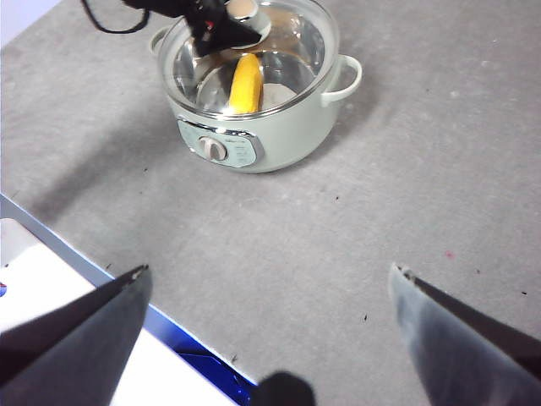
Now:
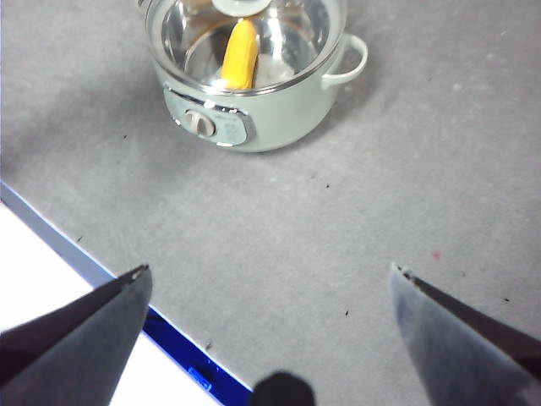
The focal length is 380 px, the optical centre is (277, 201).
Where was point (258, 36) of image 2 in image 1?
[261, 68]
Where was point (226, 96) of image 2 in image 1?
[234, 121]
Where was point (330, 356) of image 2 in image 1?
[353, 361]
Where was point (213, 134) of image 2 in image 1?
[225, 157]
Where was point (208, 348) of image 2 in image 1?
[234, 361]
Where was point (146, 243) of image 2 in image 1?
[170, 264]
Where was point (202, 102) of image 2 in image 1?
[214, 129]
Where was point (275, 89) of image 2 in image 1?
[278, 109]
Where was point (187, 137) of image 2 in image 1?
[202, 164]
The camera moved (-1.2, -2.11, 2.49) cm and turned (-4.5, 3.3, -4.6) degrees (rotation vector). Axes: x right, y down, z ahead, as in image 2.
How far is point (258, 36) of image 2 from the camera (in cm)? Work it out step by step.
Same point in image 1: (261, 68)
Lens distortion: small
With the camera's turn undone = (261, 68) rotated by (4.5, -3.3, 4.6) degrees = (250, 31)
Disparity in x = 250 - 258 = -8 px, too small to triangulate
Depth by eye: about 56.5 cm
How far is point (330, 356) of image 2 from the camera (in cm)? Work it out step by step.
Same point in image 1: (353, 361)
Lens distortion: small
With the camera's turn undone = (353, 361) rotated by (4.5, -3.3, 4.6) degrees = (317, 330)
Disparity in y = 330 - 356 = -26 px
Pixels from centre = 330 - 201 = 129 px
Depth = (focal length * move down - pixels from centre * move ahead) / disparity = (380 * (-2.11) - 129 * 2.49) / (-26) = (-801.8 - 321.21) / (-26) = -1123.01 / (-26) = 43.2 cm
